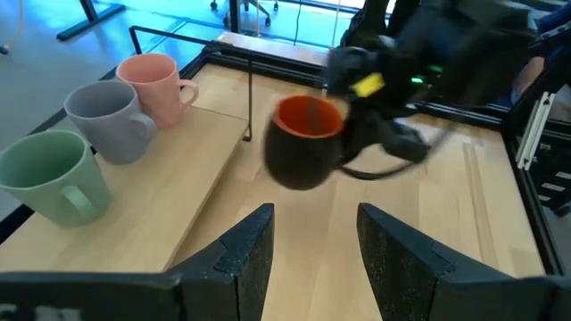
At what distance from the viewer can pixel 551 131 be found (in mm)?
631

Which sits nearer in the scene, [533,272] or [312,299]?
[312,299]

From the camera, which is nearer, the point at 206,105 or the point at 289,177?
the point at 289,177

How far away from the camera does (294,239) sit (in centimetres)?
43.6

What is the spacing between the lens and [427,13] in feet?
0.87

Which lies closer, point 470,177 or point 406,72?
point 406,72

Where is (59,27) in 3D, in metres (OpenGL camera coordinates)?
(-1.976, 1.179, -2.468)

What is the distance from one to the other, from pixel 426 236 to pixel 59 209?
1.317ft

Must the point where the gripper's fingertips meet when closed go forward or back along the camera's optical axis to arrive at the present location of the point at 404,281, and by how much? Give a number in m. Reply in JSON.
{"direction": "back", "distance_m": 0.039}

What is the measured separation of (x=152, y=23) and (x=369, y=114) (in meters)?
3.00

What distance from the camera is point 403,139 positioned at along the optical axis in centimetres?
28.4

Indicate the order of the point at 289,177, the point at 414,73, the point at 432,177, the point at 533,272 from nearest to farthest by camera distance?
the point at 414,73, the point at 289,177, the point at 533,272, the point at 432,177

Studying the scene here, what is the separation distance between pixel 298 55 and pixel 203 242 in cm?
55.5

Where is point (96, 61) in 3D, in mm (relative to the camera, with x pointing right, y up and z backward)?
(-1468, 788, -2194)

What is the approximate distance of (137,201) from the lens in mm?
406

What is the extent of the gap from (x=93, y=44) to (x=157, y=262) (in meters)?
2.69

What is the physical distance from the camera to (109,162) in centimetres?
44.6

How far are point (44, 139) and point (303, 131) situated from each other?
0.32m

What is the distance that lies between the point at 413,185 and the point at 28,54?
2.87 meters

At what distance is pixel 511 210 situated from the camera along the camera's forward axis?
1.665 feet

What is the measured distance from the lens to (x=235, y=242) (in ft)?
0.24

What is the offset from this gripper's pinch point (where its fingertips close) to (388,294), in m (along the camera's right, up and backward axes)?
(0.018, -0.017, 0.030)

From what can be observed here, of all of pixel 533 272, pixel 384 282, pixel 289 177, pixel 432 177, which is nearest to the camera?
pixel 384 282

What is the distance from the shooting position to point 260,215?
0.09 m

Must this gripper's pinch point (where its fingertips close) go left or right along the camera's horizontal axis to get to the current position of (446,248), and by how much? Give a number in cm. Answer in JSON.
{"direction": "right", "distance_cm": 2.9}

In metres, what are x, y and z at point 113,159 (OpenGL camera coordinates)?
(-0.263, 0.007, -0.432)

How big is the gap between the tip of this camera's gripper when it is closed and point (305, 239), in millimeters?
342
